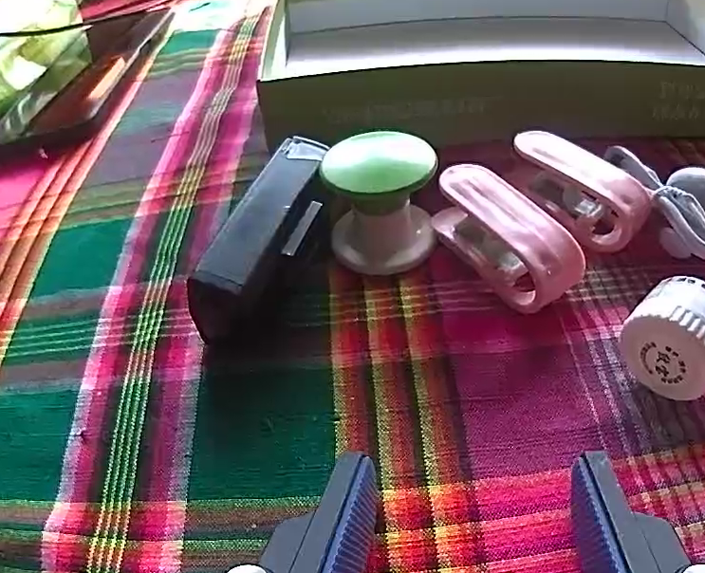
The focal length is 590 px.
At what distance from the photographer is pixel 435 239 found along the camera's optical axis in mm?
177

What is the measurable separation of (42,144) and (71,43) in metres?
0.14

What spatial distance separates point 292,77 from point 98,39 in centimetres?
24.6

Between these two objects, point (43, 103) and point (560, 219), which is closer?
point (560, 219)

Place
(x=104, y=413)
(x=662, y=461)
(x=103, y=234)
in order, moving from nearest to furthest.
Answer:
(x=662, y=461) → (x=104, y=413) → (x=103, y=234)

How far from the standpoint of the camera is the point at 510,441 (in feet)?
0.42

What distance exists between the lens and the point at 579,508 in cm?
10.0

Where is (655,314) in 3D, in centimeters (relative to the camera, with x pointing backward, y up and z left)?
(-11.9, -0.6, -6.8)

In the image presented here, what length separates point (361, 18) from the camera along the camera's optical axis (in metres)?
0.31

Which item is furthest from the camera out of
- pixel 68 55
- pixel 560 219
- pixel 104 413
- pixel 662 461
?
pixel 68 55

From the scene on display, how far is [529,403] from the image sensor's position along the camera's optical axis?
136 mm

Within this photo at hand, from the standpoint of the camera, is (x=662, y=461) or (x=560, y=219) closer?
(x=662, y=461)

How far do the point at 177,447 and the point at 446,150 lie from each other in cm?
14.2

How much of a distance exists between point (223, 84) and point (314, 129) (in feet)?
0.35

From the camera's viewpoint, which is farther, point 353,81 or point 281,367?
point 353,81

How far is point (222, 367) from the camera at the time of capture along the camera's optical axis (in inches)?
6.13

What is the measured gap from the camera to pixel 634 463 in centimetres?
12.0

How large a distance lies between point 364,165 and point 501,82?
7.2 centimetres

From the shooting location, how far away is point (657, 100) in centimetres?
20.0

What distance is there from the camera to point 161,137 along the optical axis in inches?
9.95

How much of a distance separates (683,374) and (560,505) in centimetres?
4.3

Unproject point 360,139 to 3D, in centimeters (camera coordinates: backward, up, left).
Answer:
(-17.2, 4.4, -0.1)

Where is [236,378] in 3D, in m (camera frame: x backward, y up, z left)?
(-0.152, -0.024, 0.031)
